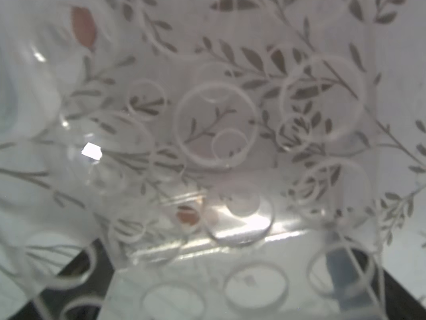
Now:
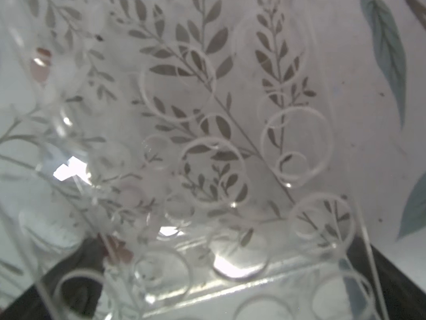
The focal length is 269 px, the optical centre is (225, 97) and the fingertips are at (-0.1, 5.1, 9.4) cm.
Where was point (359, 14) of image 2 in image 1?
out of view
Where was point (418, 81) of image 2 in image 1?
out of view
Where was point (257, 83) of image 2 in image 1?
out of view
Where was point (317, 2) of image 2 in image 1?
out of view
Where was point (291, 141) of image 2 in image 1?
[377, 61]
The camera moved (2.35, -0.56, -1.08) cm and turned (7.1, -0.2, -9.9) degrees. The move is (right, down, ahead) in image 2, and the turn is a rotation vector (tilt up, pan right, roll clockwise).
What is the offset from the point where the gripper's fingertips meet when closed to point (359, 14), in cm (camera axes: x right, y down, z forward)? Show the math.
In image 1: out of view, so can't triangulate
Depth ~ 8.1 cm
Right of the camera = (x - centre x) * depth / focal length = (359 - 225) * 8.1 / 269 = 4.0 cm
Down from the camera = (y - centre y) * depth / focal length = (14 - 97) * 8.1 / 269 = -2.5 cm
From the fingertips = (right, down, depth) - fingertips = (4.0, -2.5, 8.1) - (-0.1, 5.1, 9.4) = (4.1, -7.6, -1.3) cm
Between the fingers? no
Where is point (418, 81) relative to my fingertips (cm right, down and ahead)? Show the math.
In image 1: out of view, so can't triangulate
Depth ~ 8.4 cm
Right of the camera = (x - centre x) * depth / focal length = (418 - 225) * 8.4 / 269 = 6.0 cm
Down from the camera = (y - centre y) * depth / focal length = (81 - 97) * 8.4 / 269 = -0.5 cm
From the fingertips = (right, down, depth) - fingertips = (6.0, -0.5, 8.4) - (-0.1, 5.1, 9.4) = (6.1, -5.6, -1.0) cm
Between the fingers? no
